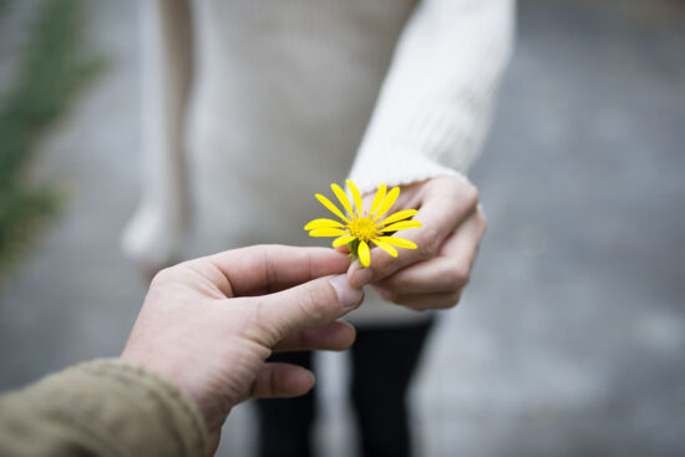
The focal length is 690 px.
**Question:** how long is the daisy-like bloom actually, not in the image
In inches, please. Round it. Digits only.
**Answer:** 3

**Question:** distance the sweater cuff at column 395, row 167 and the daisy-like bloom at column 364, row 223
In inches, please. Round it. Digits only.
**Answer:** 2

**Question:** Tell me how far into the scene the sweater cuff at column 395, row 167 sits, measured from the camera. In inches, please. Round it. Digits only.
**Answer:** 18

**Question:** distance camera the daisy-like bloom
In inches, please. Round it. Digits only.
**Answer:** 17

